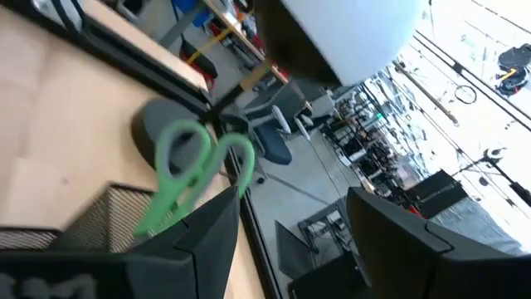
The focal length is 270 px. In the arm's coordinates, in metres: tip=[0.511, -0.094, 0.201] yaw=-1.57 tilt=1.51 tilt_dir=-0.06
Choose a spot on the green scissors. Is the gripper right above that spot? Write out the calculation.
Green scissors: at (196, 177)
Going straight down, the gripper lands: below the image
Error right in the image: about -0.014 m
Error up in the image: about 0.075 m
Image right, in the arm's axes = (cos(yaw), sin(yaw)) = (cos(-1.57), sin(-1.57)) = (0.001, -1.000)
Image up, in the arm's axes = (-sin(yaw), cos(yaw)) = (1.000, 0.001)
Move = error right * image right + error up * image up = -0.014 * (0.001, -1.000) + 0.075 * (1.000, 0.001) = (0.075, 0.014) m
Target = tip + move = (0.511, -0.094) + (0.075, 0.014) = (0.586, -0.080) m
Distance to move = sqrt(0.075^2 + 0.014^2) = 0.076 m
Lined up (within 0.02 m)? 0.076 >= 0.02, so no
